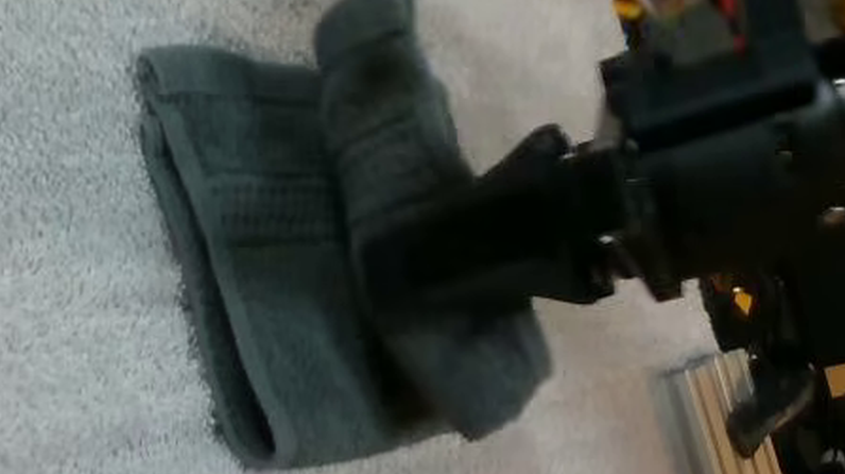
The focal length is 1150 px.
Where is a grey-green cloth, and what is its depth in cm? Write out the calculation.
Location: (280, 163)
Endpoints: (281, 66), (400, 442)
Apparent size = √((400 − 281)² + (442 − 66)²) = 394 px
Physical size ≈ 14.5 cm
Distance = focal length × physical size ÷ apparent size = 1150 × 14.5 ÷ 394 = 42.3 cm
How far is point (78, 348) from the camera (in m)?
0.334
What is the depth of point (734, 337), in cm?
122.7
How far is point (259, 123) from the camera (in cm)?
40.6
